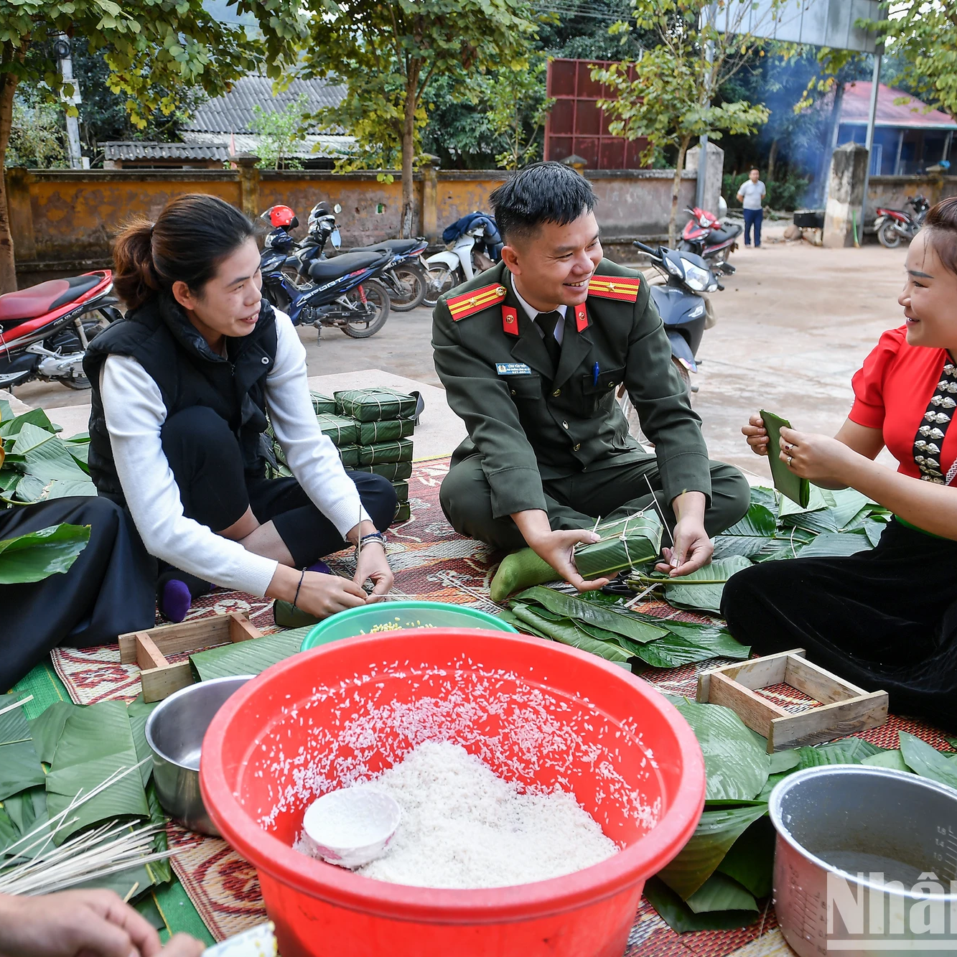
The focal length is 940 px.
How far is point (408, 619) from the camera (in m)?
1.679
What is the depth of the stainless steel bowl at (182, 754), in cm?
150.4
